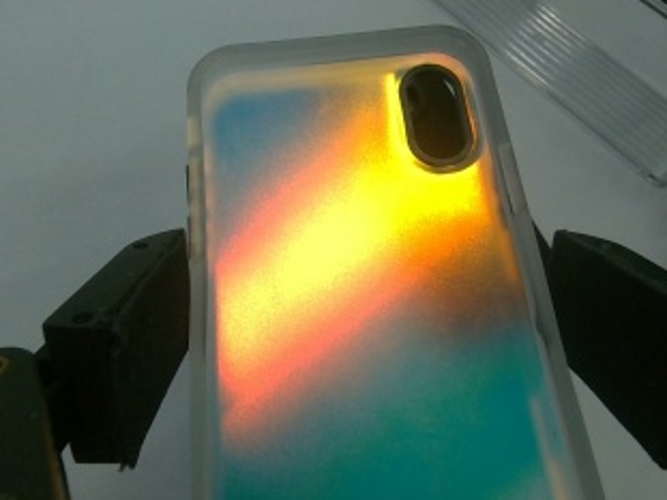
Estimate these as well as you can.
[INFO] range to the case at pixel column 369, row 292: 86 mm
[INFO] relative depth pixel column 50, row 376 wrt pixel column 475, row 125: -27 mm
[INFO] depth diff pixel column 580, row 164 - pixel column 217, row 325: 193 mm
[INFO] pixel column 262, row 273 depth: 87 mm
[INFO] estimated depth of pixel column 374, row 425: 78 mm
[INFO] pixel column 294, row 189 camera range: 92 mm
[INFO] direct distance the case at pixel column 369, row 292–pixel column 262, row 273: 20 mm
